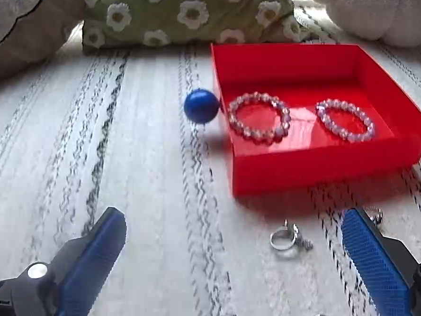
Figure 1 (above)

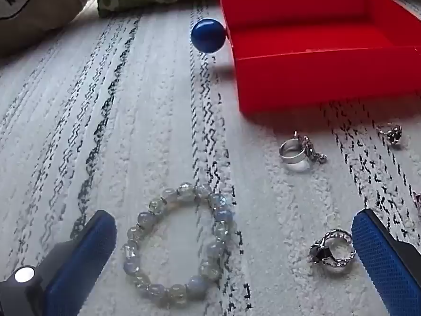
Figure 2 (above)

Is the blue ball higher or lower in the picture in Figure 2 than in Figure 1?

Higher

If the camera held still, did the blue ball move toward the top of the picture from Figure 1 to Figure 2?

Yes

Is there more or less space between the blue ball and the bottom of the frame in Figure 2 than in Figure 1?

More

